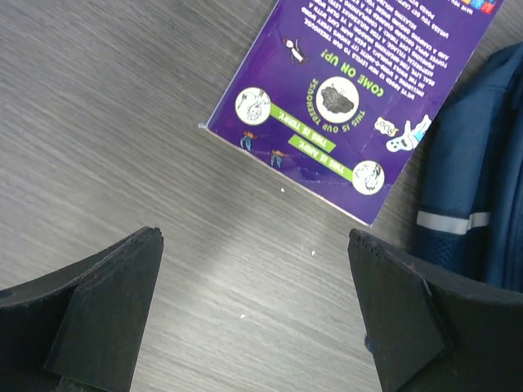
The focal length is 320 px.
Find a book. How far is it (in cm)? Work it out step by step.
Location: (340, 86)
Edge pixels: (269, 16), (436, 113)
Apparent size = √((436 − 269)² + (113 − 16)²) = 193 px
Actual size ≈ 12.9 cm
Distance = focal length × actual size ÷ apparent size = 320 × 12.9 ÷ 193 = 21.4 cm
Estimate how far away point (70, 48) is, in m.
0.198
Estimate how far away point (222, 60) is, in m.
0.215
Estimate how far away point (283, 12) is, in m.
0.200
